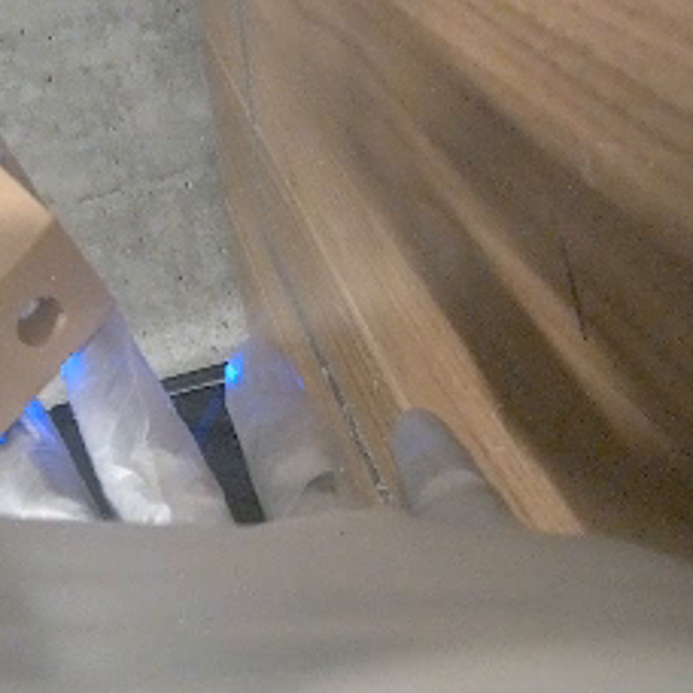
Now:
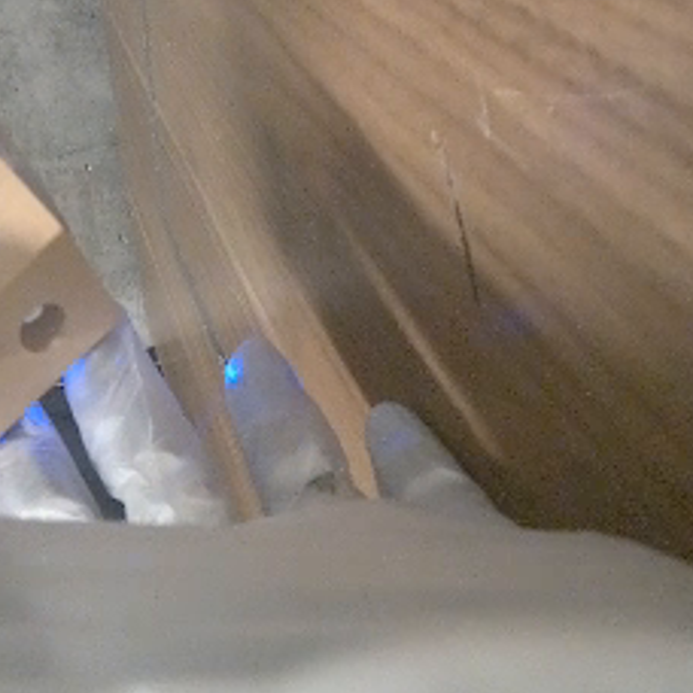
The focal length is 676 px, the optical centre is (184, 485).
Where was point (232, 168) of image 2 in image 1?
[335, 192]
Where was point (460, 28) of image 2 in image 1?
[561, 84]
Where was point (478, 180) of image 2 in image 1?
[583, 224]
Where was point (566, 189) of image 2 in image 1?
[670, 239]
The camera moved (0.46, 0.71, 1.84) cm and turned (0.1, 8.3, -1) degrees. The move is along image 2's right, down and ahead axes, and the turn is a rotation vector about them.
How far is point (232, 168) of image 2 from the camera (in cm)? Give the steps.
Match in image 1: (335, 192)
Lens distortion: small, but non-square pixels can throw off triangulation
Depth by eye: about 31.9 cm
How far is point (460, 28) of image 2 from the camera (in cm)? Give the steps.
Match in image 1: (561, 84)
Lens distortion: small, but non-square pixels can throw off triangulation
Depth by eye: about 13.4 cm
